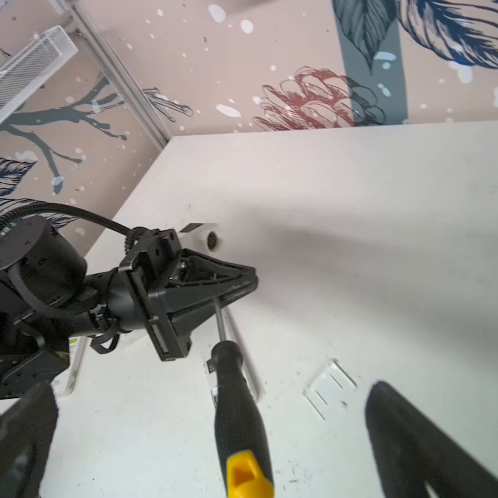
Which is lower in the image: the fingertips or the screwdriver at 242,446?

The screwdriver at 242,446

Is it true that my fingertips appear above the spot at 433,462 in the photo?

Yes

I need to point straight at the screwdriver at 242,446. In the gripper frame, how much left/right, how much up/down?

Right 0.015 m, down 0.062 m

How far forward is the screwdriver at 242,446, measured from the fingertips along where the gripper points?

Around 0.021 m

